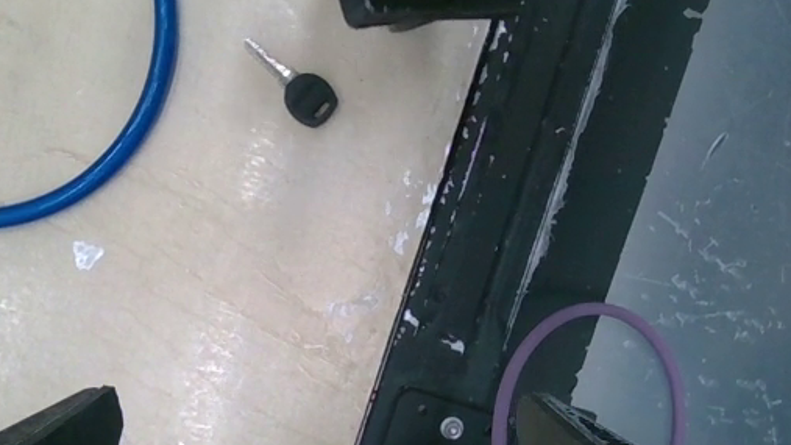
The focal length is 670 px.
### Along the gripper's forward direction, how far do the fingertips have left to the key @ x=311, y=96?
9.9 inches

### Which direction and how far sideways to align the fingertips with the key @ x=311, y=96?
Left 0.6 inches

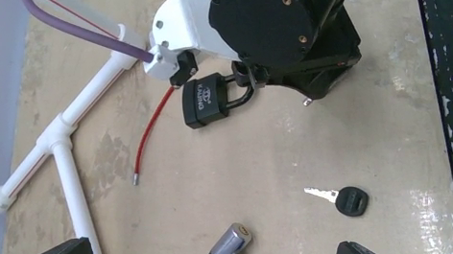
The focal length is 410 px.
### Along the gripper's forward direction, how far do the fingertips have left to the silver key @ x=328, y=195?
6.8 inches

### Which direction and how far sideways to align the fingertips with the silver key @ x=328, y=195?
Right 3.8 inches

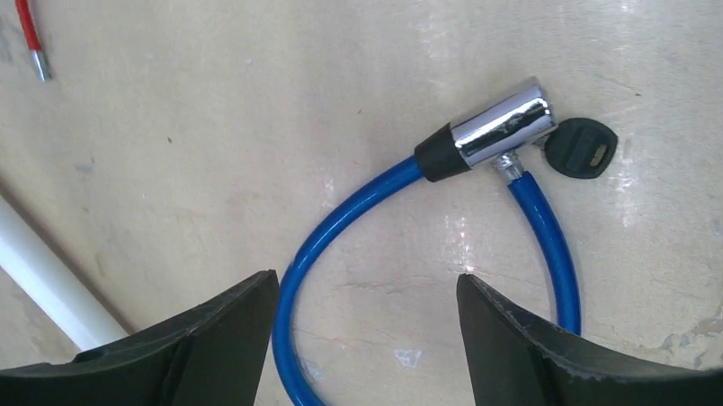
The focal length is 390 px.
### Along the gripper's forward direction, how far do the fingertips have left to the small key?
2.3 inches

### Which direction and how far sideways to align the fingertips with the small key?
Right 3.7 inches

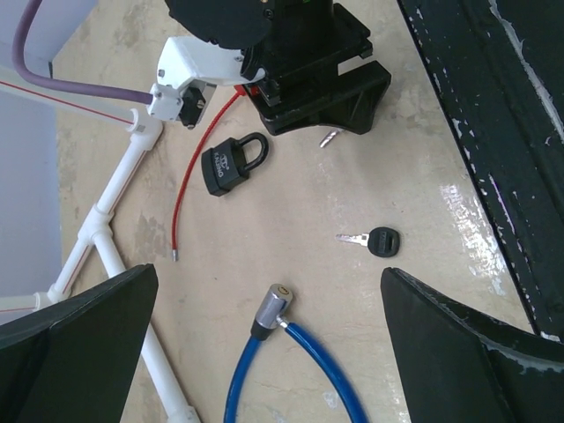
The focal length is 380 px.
### Along the gripper's forward direction, how far do the fingertips have left to the black-headed key @ x=382, y=241?
4.8 inches

### Which direction and how far sideways to align the fingertips with the silver key @ x=351, y=238?
Right 2.7 inches

